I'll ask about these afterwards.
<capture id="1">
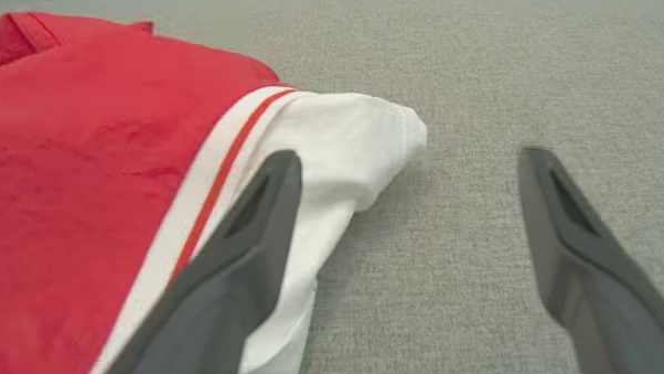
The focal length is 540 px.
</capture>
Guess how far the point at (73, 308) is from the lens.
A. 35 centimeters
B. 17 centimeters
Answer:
B. 17 centimeters
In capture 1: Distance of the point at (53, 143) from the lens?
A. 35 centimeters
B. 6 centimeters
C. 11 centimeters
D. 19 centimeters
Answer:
D. 19 centimeters
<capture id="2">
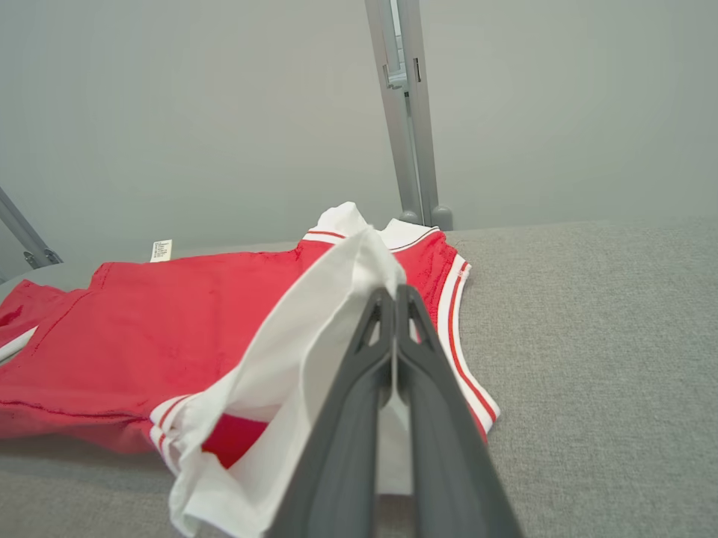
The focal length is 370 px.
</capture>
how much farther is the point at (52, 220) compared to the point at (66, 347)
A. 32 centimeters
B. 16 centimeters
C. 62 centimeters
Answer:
C. 62 centimeters
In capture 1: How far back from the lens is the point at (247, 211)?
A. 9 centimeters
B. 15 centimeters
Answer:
A. 9 centimeters
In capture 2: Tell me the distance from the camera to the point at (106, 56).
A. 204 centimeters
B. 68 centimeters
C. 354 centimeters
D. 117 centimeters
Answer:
B. 68 centimeters
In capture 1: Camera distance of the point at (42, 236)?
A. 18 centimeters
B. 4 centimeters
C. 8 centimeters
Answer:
A. 18 centimeters
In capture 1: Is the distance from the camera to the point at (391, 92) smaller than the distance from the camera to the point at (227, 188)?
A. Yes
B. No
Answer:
B. No
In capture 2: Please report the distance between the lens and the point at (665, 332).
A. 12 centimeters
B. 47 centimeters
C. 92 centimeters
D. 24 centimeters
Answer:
D. 24 centimeters
